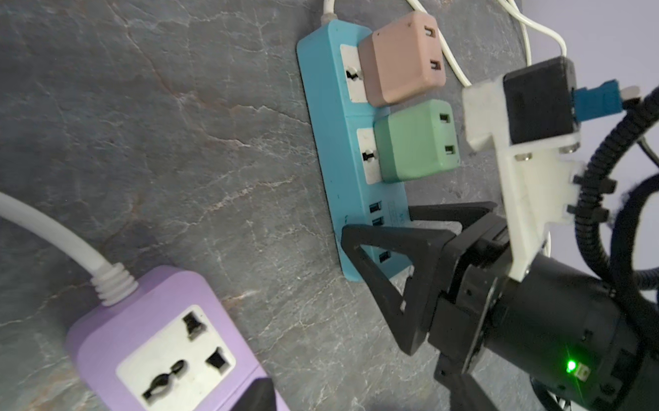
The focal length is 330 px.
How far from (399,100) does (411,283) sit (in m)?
0.104

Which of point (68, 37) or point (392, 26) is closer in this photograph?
point (68, 37)

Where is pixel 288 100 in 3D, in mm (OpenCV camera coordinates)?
(-25, -63, 218)

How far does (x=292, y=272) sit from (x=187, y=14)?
5.70 inches

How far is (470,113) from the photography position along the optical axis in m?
0.155

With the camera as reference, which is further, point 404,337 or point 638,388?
point 404,337

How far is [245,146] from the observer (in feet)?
0.646

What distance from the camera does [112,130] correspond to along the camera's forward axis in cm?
15.7

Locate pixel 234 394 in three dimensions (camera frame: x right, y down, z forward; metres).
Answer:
(-0.041, 0.078, 0.151)

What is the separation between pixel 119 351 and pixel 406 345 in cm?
12.9

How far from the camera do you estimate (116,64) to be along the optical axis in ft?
0.525

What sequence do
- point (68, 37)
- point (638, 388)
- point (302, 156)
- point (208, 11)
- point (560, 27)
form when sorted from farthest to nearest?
point (560, 27)
point (302, 156)
point (208, 11)
point (68, 37)
point (638, 388)

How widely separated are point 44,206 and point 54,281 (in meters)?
0.028

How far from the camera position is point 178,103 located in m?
0.176

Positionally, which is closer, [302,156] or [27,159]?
[27,159]

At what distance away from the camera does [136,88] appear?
165 millimetres

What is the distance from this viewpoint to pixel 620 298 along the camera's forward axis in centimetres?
13.5

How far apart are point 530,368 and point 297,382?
13.1cm

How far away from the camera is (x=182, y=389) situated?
138 mm

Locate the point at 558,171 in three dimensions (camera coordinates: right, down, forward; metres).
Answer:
(0.102, -0.014, 0.141)

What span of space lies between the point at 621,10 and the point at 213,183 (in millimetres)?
659

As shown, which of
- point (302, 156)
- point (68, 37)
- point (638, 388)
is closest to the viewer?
point (638, 388)

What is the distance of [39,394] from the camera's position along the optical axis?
13.6cm
